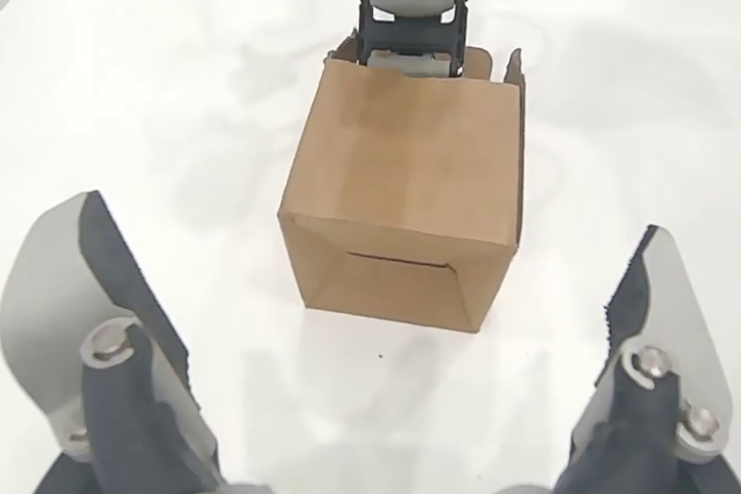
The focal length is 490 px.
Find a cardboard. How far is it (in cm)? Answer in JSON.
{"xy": [404, 196], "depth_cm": 16.9}
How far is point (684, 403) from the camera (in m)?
0.079
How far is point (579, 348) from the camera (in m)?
0.220
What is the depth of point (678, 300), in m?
0.098
